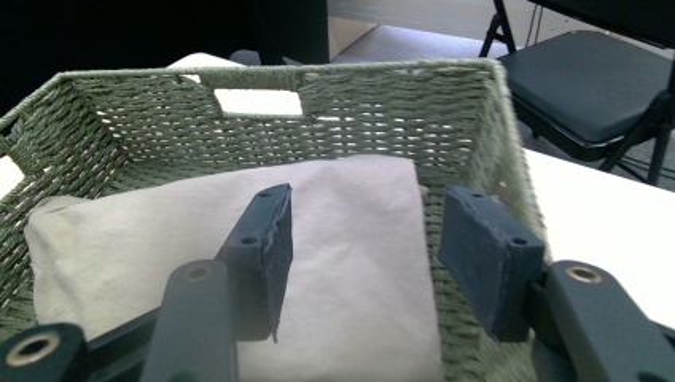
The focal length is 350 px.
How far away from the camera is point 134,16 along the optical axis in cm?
105.5

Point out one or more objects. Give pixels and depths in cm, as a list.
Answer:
- basket wall (508,183): 18.2 cm

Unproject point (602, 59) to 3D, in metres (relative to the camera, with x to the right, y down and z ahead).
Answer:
(0.645, -0.320, 0.829)

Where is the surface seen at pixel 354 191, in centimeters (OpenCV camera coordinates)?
(1.2, 0.0, 23.6)

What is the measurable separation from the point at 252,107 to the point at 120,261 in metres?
0.270

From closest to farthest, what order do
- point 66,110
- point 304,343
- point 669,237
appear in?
point 304,343 < point 669,237 < point 66,110

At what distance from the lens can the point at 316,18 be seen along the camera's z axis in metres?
1.297

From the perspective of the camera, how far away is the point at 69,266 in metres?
0.248

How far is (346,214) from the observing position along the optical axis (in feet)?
0.767

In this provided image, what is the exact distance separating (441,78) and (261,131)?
16.7 centimetres

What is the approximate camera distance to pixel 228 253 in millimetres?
73

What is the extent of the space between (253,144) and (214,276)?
28.6 cm

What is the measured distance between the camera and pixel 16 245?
283mm

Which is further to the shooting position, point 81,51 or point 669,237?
point 81,51

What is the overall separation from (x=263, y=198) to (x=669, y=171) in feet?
4.851

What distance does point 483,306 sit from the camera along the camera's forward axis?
8.1 centimetres

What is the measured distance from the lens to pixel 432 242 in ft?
0.922

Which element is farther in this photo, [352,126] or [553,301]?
[352,126]
